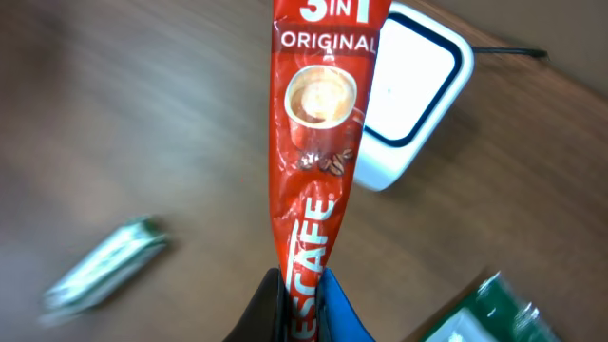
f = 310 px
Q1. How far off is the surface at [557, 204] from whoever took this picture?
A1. Approximately 28.1 cm

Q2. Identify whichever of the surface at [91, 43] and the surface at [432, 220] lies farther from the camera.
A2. The surface at [91, 43]

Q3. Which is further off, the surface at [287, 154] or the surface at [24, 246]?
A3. The surface at [24, 246]

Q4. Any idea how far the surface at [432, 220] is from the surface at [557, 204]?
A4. Approximately 11.6 cm

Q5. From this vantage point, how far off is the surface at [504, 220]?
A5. Approximately 28.0 cm

